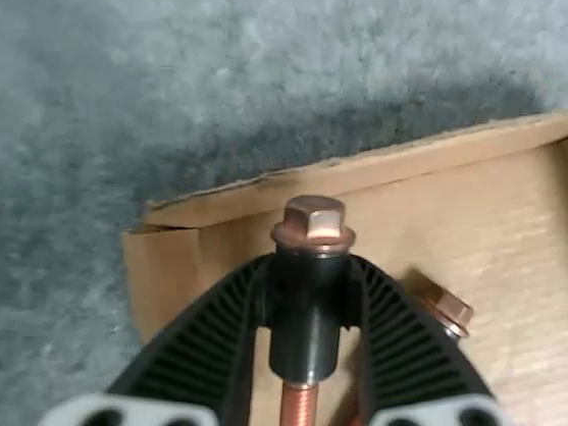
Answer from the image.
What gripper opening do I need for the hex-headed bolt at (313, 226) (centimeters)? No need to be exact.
2 centimeters.
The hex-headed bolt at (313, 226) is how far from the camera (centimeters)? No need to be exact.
11 centimeters.
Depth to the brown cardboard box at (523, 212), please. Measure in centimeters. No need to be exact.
17 centimeters.
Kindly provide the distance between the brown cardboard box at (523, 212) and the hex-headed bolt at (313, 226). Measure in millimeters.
101 millimeters.
